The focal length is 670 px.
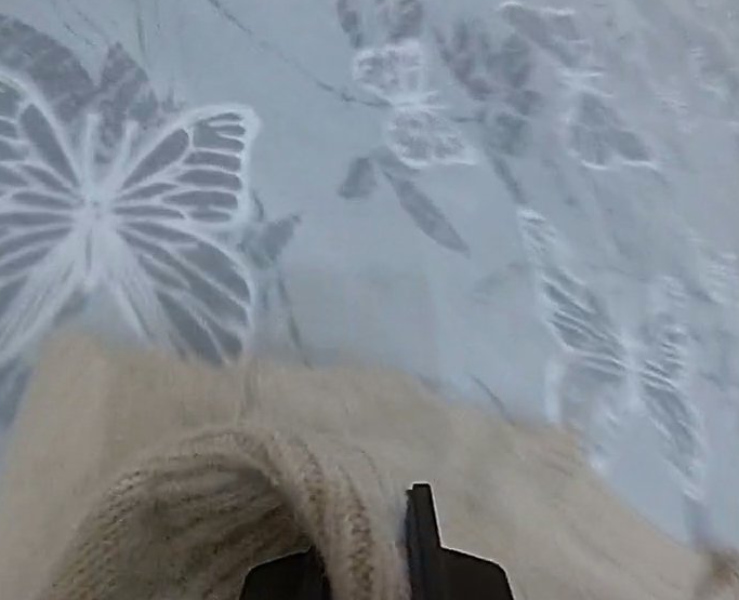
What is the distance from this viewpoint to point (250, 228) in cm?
22.7

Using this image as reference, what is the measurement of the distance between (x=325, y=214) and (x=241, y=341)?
6.4 centimetres

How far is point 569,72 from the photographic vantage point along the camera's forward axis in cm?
41.0

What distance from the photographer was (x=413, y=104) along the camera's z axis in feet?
0.995

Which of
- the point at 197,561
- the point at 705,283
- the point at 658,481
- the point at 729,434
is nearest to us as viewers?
the point at 197,561

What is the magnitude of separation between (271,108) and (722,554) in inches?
12.41

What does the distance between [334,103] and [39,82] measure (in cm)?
12.3

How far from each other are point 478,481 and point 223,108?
164 millimetres

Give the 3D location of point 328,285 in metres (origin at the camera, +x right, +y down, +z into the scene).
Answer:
(-0.015, -0.005, 0.236)

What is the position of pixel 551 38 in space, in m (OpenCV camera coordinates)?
(0.123, -0.179, 0.418)

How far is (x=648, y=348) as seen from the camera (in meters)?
0.336

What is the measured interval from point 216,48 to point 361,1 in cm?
9.9

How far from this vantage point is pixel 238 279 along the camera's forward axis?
0.216 meters

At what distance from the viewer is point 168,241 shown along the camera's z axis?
20.7 cm

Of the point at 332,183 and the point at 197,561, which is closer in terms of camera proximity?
the point at 197,561

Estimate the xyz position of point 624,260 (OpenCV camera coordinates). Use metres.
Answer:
(0.143, -0.024, 0.355)

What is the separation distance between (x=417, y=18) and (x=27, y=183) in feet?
0.749

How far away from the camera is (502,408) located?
25.9 centimetres

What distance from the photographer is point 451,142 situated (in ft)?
1.007

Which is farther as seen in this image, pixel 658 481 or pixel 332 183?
pixel 658 481

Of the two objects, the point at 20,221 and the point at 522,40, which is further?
the point at 522,40

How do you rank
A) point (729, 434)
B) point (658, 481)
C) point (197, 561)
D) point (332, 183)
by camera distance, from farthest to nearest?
point (729, 434), point (658, 481), point (332, 183), point (197, 561)

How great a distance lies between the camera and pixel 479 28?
0.368 meters
